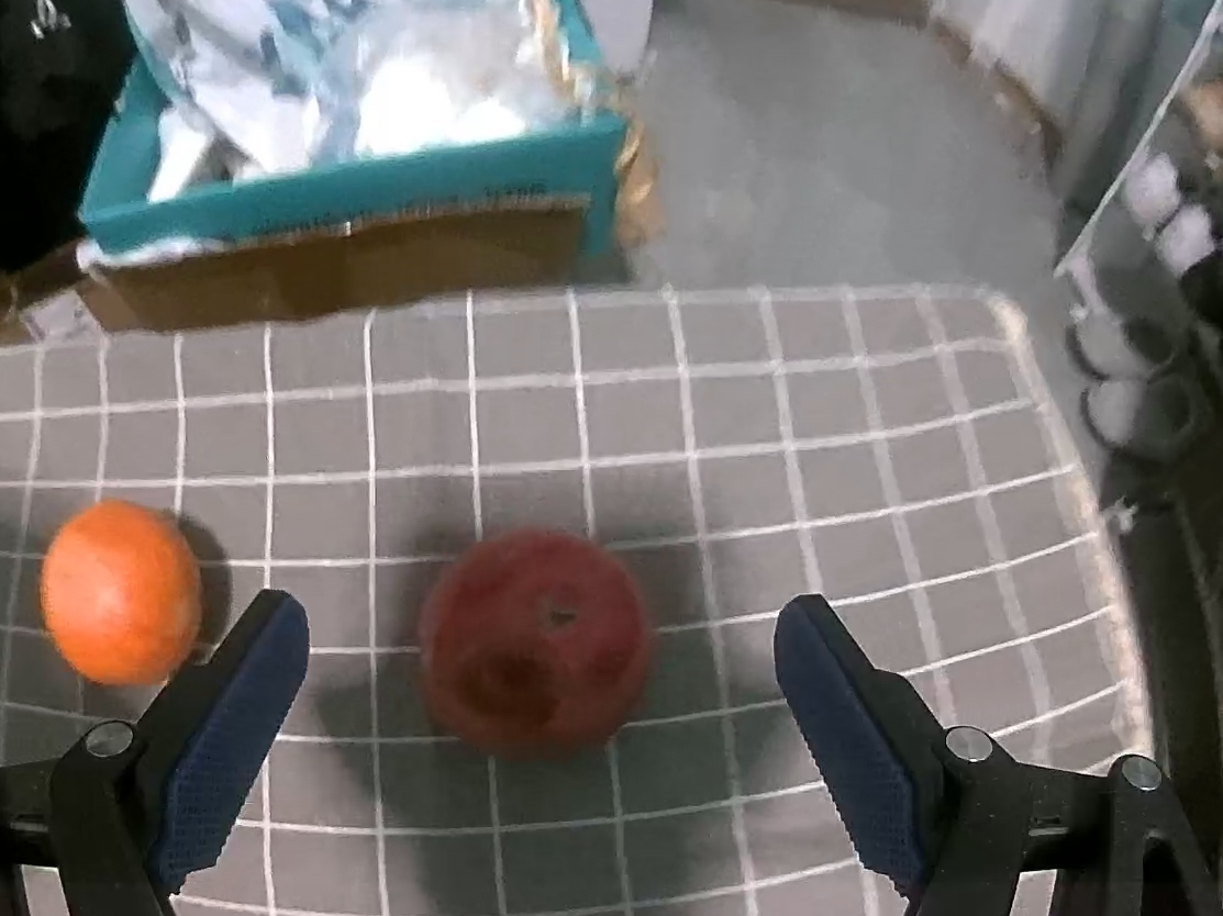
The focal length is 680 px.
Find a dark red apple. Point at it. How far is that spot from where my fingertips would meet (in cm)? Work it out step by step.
Where the fingertips would meet: pixel (548, 612), depth ≈ 12.9 cm
Dark red apple: pixel (531, 634), depth ≈ 17.1 cm
Forward = object depth - fingertip depth = 17.1 - 12.9 = 4.2 cm
Right of the fingertips ≈ -0.4 cm
Down from the fingertips ≈ 1.8 cm
Straight-line distance = sqrt(forward^2 + right^2 + down^2) = sqrt(4.2^2 + (-0.4)^2 + 1.8^2) = 4.6 cm
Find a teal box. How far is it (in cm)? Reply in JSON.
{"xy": [568, 157], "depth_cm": 38.8}
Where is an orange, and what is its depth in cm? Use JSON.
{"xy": [117, 574], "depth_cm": 18.0}
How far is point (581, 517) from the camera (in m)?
0.248
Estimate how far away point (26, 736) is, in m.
0.192
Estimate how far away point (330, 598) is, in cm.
23.3
